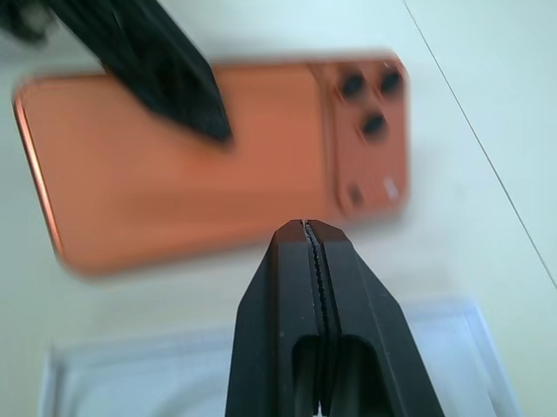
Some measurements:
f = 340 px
### what depth is point column 167, row 81 at
12.9 centimetres

### what depth is point column 222, row 147 at
14.8 centimetres

### what depth is point column 162, row 24 at
12.2 centimetres

### what depth is point column 355, row 157 at
17.5 centimetres

### what depth is point column 393, row 196 at
18.7 centimetres

### what depth is point column 23, row 125 at
12.7 centimetres

